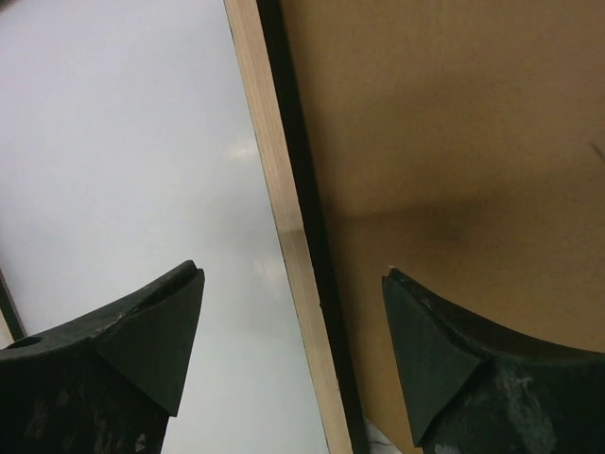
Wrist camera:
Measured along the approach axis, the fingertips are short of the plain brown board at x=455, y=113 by 2.1 inches.
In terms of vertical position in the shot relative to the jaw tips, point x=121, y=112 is further up.
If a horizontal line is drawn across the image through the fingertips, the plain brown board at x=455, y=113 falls above it.
